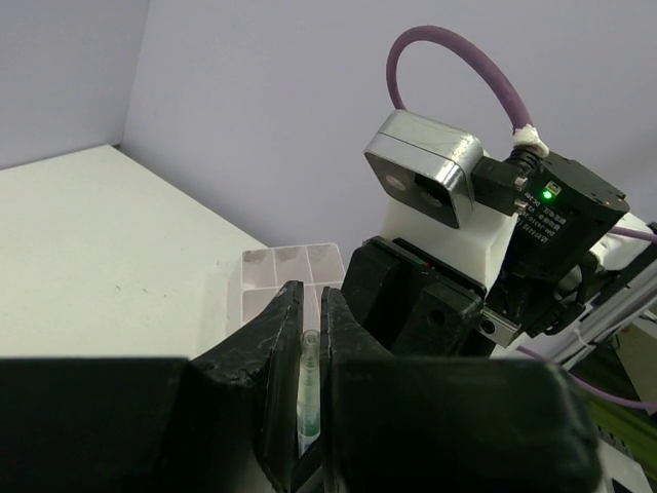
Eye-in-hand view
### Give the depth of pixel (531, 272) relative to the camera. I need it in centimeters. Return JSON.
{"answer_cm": 22.1}

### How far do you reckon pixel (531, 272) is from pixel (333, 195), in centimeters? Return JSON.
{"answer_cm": 58.6}

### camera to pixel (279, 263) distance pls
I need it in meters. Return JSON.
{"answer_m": 0.686}

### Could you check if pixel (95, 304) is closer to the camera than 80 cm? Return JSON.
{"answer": true}

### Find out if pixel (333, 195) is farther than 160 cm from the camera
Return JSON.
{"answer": false}

